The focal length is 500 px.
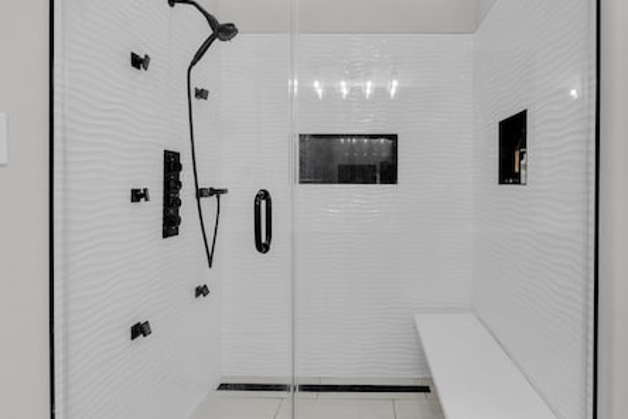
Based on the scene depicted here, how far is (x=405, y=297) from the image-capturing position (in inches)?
74.5

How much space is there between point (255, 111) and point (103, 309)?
803 mm

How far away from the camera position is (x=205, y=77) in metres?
1.70

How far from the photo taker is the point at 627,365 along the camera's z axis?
1.39 metres

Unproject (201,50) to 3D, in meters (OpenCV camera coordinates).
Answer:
(-0.37, -0.53, 1.69)

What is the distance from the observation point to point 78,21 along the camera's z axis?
1.62 m

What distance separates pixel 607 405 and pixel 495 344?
52cm

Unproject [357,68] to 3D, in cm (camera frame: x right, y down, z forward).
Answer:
(16, -51, 181)

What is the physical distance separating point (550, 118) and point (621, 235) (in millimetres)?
454

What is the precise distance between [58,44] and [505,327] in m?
1.80

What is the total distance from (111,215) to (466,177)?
1.22 metres

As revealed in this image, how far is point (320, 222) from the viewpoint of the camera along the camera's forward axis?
1.82 m

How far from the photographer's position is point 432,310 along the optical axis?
1903 mm

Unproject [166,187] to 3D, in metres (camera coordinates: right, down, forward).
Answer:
(-0.48, -0.07, 1.71)

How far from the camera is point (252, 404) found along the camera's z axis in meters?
1.79

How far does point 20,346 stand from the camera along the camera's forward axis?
1.53 metres

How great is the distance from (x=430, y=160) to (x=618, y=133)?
644 millimetres

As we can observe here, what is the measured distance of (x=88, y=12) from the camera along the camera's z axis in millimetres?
1633
